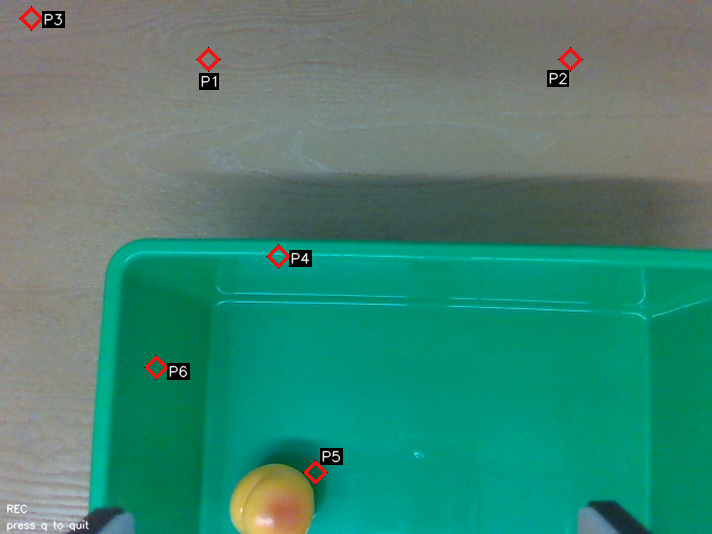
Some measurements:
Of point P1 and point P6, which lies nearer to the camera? point P6
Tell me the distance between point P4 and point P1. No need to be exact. about 24 centimeters
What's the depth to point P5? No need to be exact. about 54 centimeters
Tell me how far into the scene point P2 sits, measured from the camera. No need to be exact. about 55 centimeters
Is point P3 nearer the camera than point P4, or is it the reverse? point P4
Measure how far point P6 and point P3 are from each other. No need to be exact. about 34 centimeters
